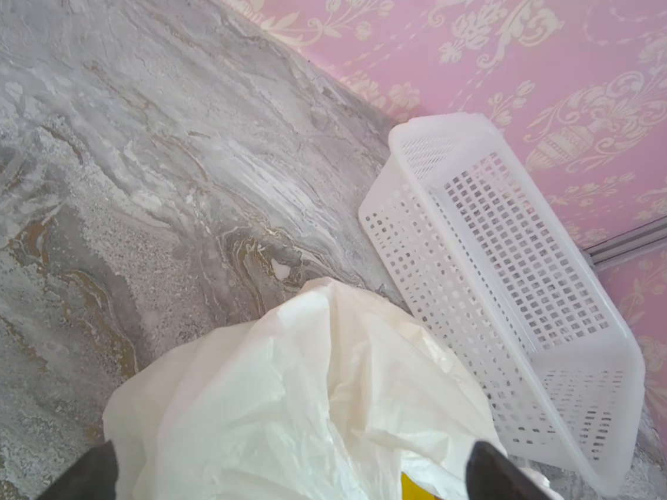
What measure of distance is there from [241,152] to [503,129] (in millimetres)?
474

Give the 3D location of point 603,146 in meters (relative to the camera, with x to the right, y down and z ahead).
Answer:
(0.442, -0.163, 0.706)

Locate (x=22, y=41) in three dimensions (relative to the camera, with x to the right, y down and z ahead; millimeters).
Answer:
(-256, -160, 295)

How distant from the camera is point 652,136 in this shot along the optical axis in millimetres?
690

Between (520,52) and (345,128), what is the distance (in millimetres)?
268

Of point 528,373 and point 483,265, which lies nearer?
point 528,373

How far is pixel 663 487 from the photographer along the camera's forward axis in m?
0.65

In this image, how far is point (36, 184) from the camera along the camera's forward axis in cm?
25.9

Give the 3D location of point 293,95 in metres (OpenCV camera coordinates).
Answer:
(-0.053, -0.183, 0.493)

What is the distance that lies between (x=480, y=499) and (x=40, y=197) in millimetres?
304

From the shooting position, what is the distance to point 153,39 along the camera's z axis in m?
0.39

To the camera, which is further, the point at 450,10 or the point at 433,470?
the point at 450,10

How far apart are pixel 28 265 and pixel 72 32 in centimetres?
21.6

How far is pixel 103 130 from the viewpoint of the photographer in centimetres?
30.9

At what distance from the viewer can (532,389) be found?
1.152ft

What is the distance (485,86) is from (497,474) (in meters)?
0.63

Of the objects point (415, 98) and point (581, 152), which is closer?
point (415, 98)

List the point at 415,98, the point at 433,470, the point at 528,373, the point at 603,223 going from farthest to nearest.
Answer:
the point at 603,223 → the point at 415,98 → the point at 528,373 → the point at 433,470

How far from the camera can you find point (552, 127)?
67.6 cm

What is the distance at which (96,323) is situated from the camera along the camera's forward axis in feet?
0.82

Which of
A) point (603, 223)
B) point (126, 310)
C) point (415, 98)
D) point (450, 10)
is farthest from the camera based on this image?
point (603, 223)

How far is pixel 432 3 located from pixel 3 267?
53.9 centimetres

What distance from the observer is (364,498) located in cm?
15.7
